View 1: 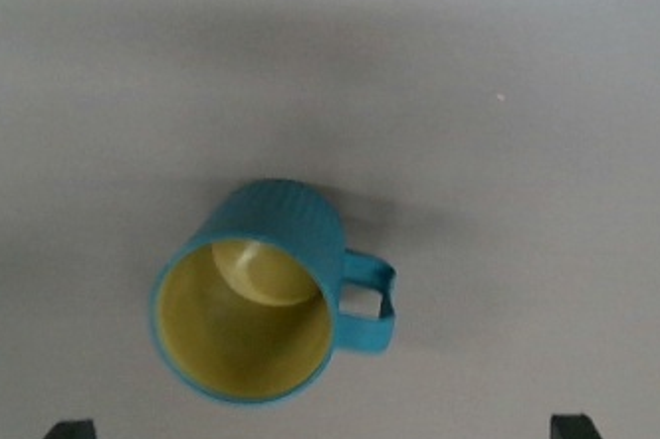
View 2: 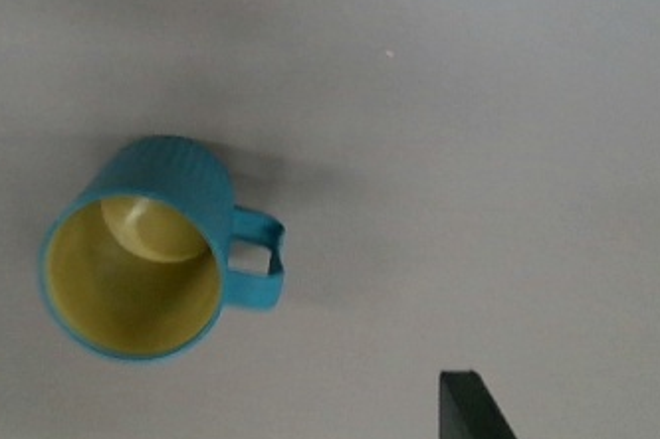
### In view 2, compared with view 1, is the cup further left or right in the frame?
Left.

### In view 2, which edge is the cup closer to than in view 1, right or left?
Left.

